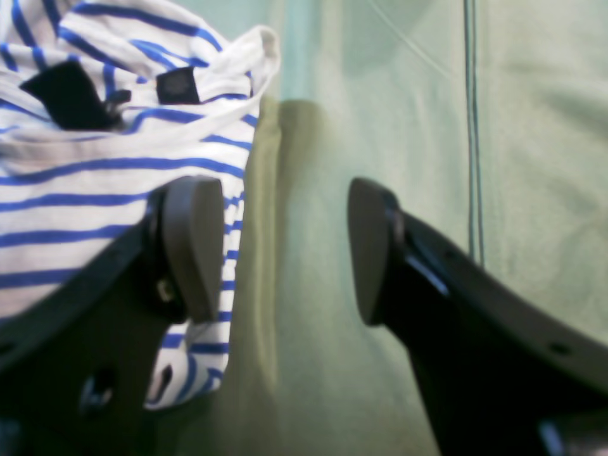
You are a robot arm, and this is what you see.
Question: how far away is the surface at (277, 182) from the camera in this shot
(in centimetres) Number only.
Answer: 22.4

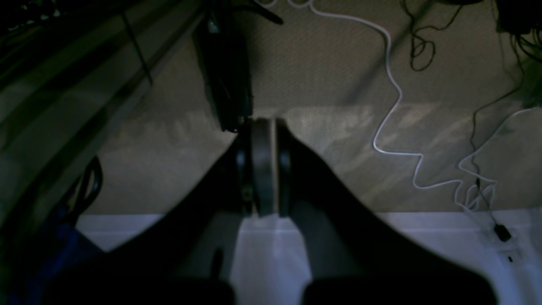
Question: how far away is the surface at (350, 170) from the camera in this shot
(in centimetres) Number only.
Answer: 98.5

